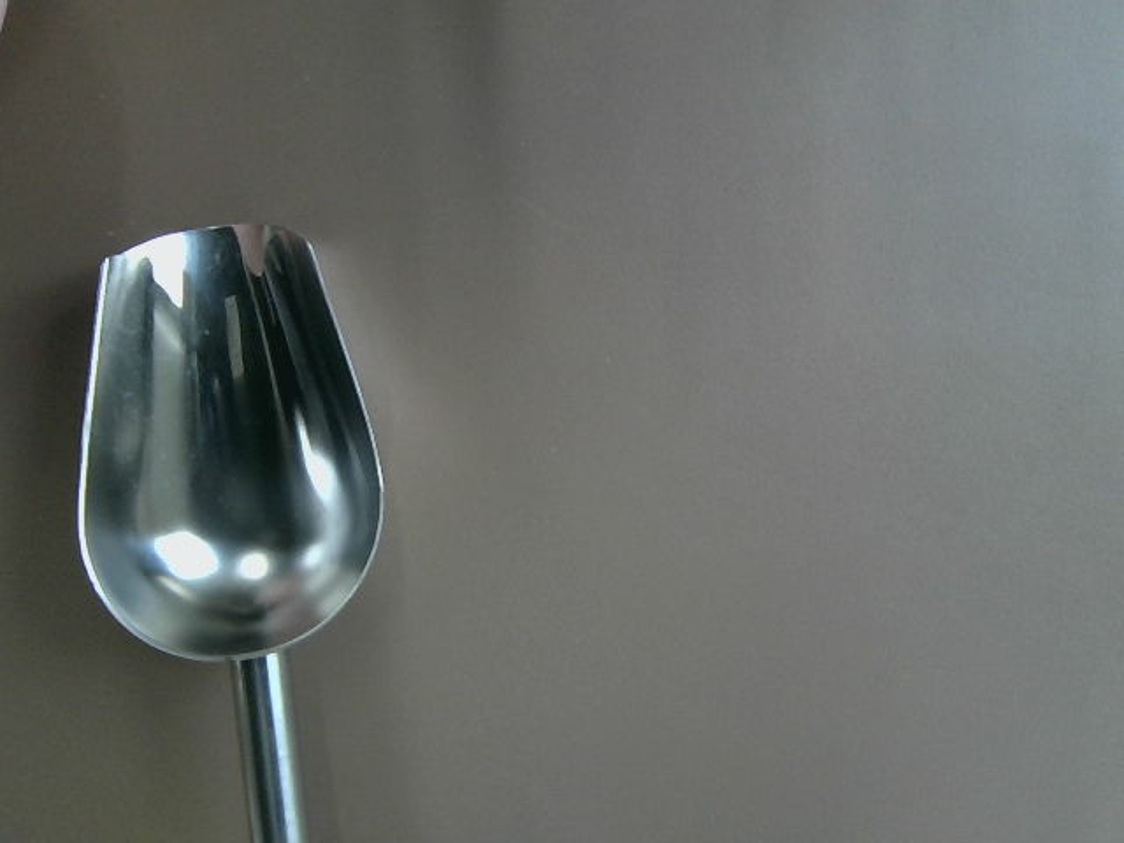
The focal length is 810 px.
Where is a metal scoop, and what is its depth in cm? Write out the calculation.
Pixel: (230, 441)
Edges: (79, 533), (378, 533)
Span in pixels = 378 - 79 = 299 px
Real span ≈ 9.5 cm
Distance = focal length · real span / span in pixels = 810 · 9.5 / 299 = 25.7 cm
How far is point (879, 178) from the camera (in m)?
0.307
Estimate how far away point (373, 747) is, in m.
0.312
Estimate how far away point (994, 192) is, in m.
0.311
